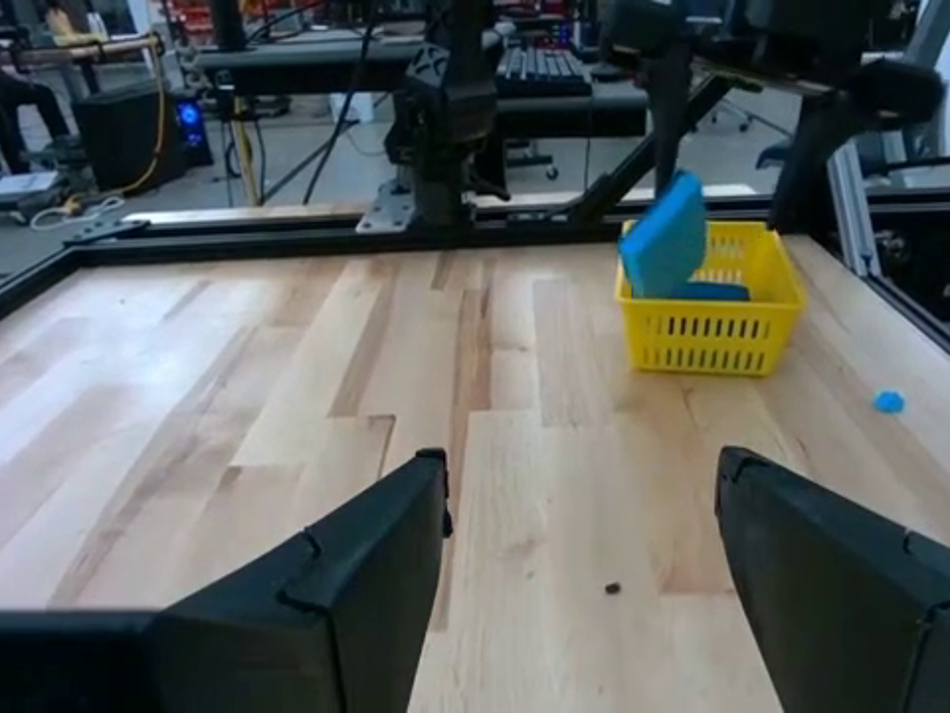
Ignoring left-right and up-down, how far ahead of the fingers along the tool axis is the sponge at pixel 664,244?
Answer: 305 millimetres
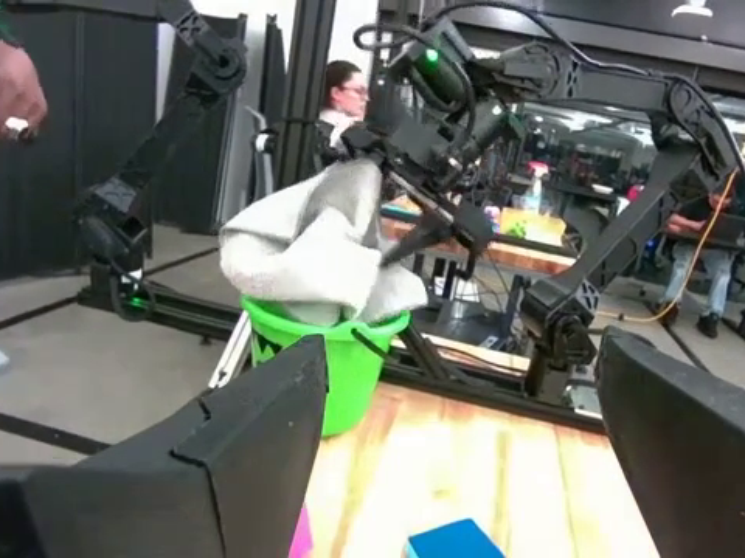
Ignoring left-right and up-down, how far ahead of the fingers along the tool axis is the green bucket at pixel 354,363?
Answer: 309 millimetres
